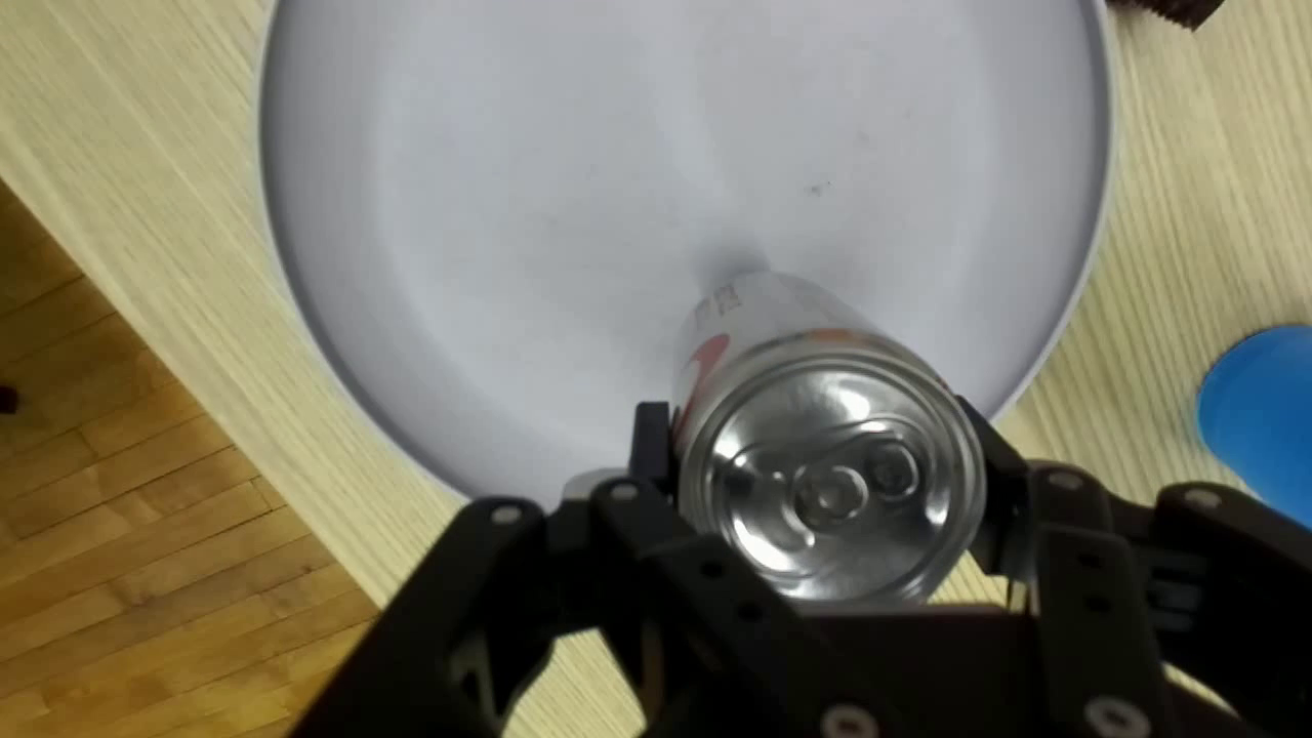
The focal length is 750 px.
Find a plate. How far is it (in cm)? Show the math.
Location: (544, 160)
Opposite edges: (277, 252), (1092, 252)
Span in the image = 1092 - 277 = 815 px
True span ≈ 26.3 cm
Depth = focal length · true span / span in the image = 750 · 26.3 / 815 = 24.2 cm
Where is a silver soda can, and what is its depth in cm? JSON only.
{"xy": [826, 444], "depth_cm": 14.0}
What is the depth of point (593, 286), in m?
0.258
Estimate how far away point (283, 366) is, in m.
0.272
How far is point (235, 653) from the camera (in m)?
1.232
